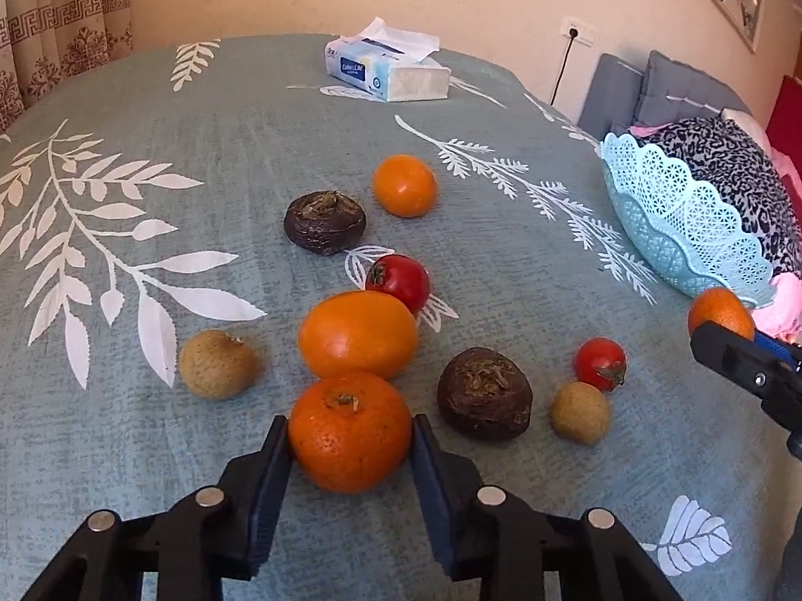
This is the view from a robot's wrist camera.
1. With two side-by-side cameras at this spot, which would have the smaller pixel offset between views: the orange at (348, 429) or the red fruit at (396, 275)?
the red fruit
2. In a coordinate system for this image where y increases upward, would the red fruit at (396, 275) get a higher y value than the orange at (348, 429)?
yes
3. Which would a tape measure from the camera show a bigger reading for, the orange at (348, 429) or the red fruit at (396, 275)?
the red fruit
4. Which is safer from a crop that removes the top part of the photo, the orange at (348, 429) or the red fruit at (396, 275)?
the orange
